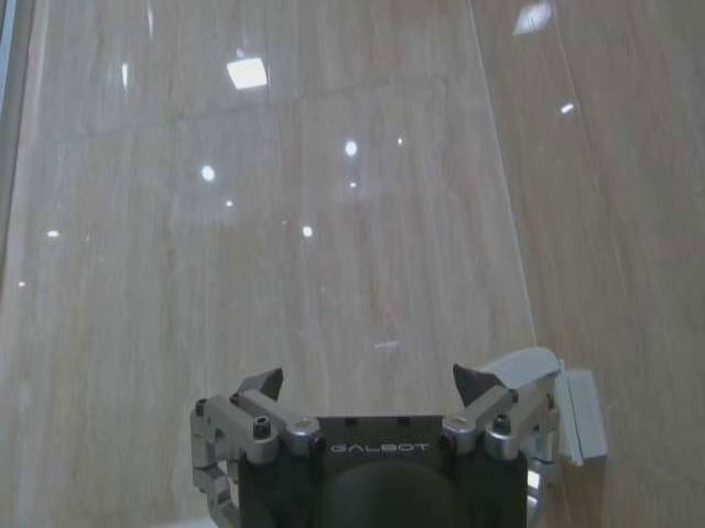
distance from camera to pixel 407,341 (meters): 0.62
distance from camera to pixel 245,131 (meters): 0.78
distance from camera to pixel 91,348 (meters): 0.69
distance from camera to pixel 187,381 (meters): 0.66
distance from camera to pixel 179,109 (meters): 0.81
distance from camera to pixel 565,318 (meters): 0.54
